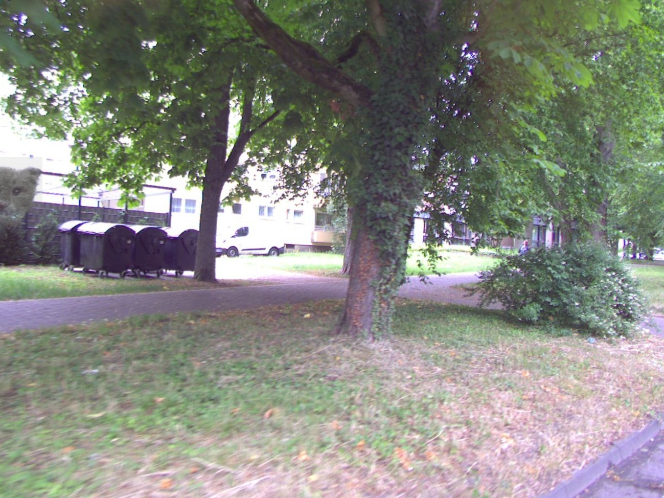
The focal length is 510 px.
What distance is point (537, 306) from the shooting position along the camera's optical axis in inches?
350

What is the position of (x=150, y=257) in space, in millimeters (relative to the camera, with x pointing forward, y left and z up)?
(13956, 5165, -227)

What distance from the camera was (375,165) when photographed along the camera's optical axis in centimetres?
554

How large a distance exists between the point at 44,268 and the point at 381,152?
40.5ft

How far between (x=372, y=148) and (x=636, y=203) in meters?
28.7

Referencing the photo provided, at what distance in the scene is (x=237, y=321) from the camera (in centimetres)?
725

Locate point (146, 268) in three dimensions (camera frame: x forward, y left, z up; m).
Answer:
(13.88, 5.24, -0.53)

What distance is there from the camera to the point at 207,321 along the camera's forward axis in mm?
7153

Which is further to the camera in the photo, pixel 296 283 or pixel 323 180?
pixel 296 283

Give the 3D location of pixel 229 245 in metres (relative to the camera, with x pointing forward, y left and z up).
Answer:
(28.32, 5.81, 0.22)

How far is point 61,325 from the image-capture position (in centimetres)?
608

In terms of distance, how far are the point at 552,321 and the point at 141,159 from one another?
9.93 metres

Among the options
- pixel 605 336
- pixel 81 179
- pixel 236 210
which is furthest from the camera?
pixel 236 210

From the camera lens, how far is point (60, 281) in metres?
11.2

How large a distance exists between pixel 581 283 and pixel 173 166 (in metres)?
9.63

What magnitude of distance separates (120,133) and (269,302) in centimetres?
651

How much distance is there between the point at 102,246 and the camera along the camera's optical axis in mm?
12669

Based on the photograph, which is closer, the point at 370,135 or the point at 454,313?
the point at 370,135

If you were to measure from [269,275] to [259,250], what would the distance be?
1237 cm

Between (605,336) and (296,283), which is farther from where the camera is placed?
(296,283)

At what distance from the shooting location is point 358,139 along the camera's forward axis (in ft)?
18.2

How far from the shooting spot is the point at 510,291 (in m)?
9.70

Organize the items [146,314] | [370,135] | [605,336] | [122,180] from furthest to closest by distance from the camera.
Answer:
[122,180] > [605,336] > [146,314] > [370,135]
